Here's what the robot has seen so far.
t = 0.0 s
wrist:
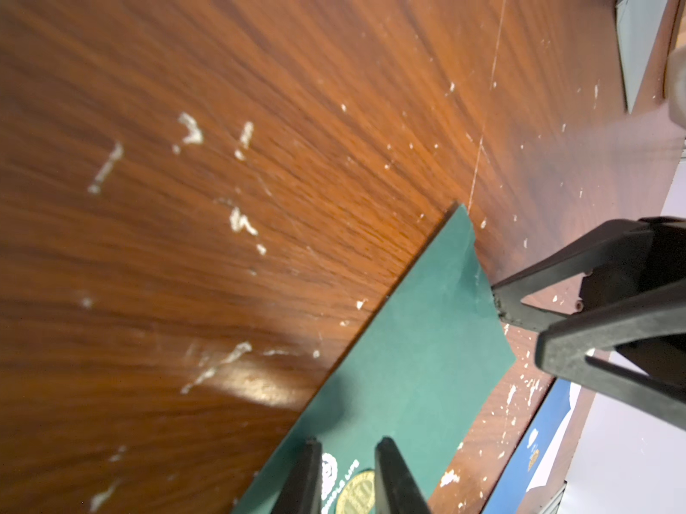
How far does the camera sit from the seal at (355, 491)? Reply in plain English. From the viewpoint of this photo, the seal at (355, 491) is 109 millimeters away.
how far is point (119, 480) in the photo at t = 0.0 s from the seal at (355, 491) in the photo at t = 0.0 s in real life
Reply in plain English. Point (119, 480) in the photo at t = 0.0 s lies at a distance from the seal at (355, 491) in the photo at t = 0.0 s of about 86 millimeters.
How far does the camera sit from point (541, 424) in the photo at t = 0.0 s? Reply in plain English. Relative to the camera, point (541, 424) in the photo at t = 0.0 s sits at a depth of 288 millimeters.
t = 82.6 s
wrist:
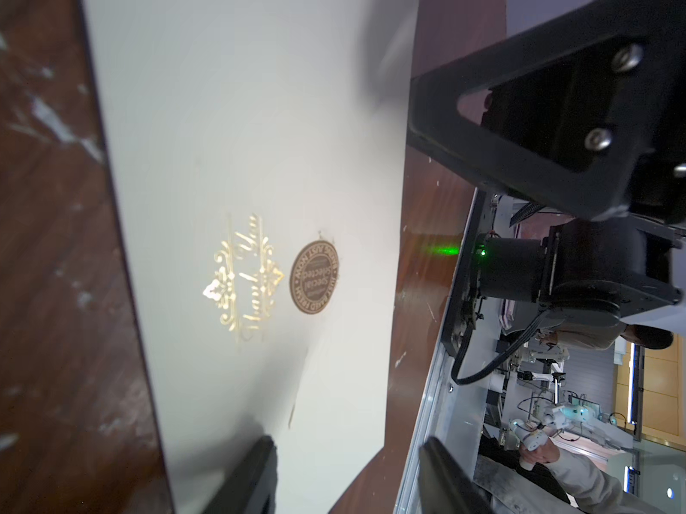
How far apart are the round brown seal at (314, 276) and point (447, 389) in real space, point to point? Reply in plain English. In the real scene, the round brown seal at (314, 276) and point (447, 389) are separated by 274 millimeters, point to point.
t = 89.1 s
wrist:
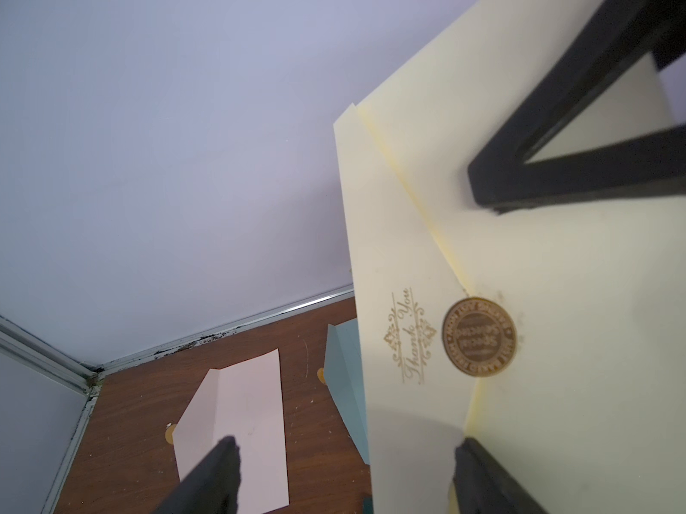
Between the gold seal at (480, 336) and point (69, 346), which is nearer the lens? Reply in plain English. Comparing how far point (69, 346) and the gold seal at (480, 336) are from the camera, the nearer is the gold seal at (480, 336).
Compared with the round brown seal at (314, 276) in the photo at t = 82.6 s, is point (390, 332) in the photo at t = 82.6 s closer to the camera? no
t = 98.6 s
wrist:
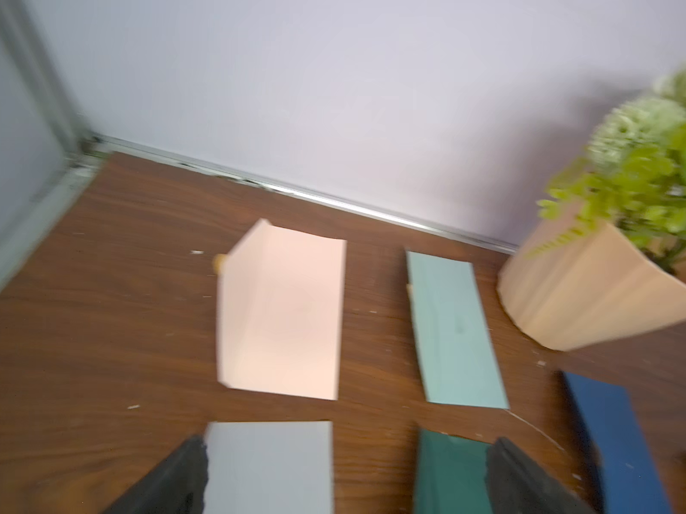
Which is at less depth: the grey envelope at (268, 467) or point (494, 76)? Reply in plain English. In this photo, of the grey envelope at (268, 467) and point (494, 76), the one closer to the camera is the grey envelope at (268, 467).
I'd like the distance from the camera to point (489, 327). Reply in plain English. The depth of point (489, 327) is 419 millimeters.
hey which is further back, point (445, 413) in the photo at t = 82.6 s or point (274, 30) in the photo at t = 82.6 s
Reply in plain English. When point (445, 413) in the photo at t = 82.6 s and point (274, 30) in the photo at t = 82.6 s are compared by camera distance, the farther is point (445, 413) in the photo at t = 82.6 s.
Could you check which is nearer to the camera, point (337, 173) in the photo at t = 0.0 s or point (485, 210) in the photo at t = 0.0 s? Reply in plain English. In the depth comparison of point (337, 173) in the photo at t = 0.0 s and point (485, 210) in the photo at t = 0.0 s, the closer one is point (337, 173) in the photo at t = 0.0 s.
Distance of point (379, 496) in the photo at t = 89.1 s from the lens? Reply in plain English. Relative to the camera, point (379, 496) in the photo at t = 89.1 s sits at a depth of 106 millimeters.
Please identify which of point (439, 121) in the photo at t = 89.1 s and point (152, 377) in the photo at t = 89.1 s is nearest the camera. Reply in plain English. Between point (439, 121) in the photo at t = 89.1 s and point (152, 377) in the photo at t = 89.1 s, the one that comes first in depth is point (439, 121) in the photo at t = 89.1 s.
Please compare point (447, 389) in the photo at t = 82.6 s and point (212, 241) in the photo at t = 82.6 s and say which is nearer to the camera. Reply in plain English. Between point (447, 389) in the photo at t = 82.6 s and point (212, 241) in the photo at t = 82.6 s, the one more in the foreground is point (212, 241) in the photo at t = 82.6 s.
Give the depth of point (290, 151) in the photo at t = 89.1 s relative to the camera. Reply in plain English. The distance between the lens and point (290, 151) in the photo at t = 89.1 s is 386 millimeters.
